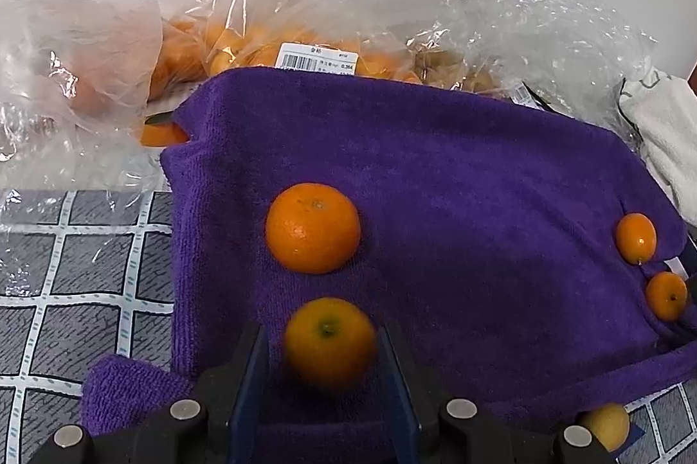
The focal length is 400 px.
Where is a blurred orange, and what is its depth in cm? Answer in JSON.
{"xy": [329, 342], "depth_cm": 12.0}
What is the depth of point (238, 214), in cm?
16.9
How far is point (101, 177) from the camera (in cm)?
18.5
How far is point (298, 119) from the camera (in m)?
0.23
